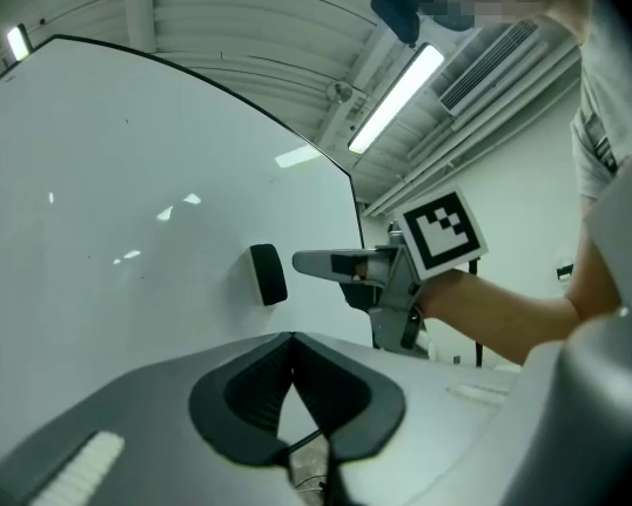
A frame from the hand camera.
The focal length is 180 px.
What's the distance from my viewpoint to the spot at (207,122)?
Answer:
28.4 centimeters.
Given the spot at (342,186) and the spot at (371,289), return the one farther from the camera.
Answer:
The spot at (342,186) is further away.
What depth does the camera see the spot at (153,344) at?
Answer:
Estimated at 16.1 centimeters.
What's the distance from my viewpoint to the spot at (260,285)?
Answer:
Close to 28.3 centimeters.
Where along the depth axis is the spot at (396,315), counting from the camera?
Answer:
Roughly 16.0 centimeters.
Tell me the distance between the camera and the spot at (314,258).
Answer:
I'd say 18.1 centimeters.
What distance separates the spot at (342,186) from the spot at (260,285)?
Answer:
I get 53.4 centimeters.
